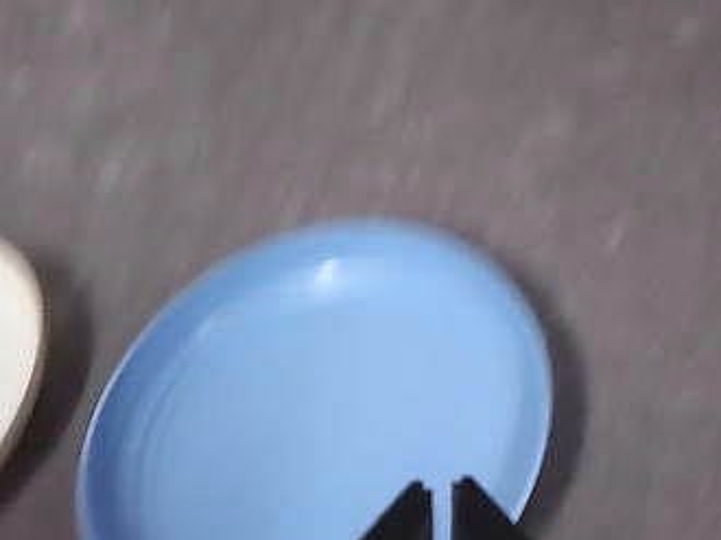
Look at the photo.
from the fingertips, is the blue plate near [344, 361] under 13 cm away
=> no
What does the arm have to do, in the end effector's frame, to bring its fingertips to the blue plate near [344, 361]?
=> left: 4.1 cm, down: 12.1 cm, forward: 28.9 cm
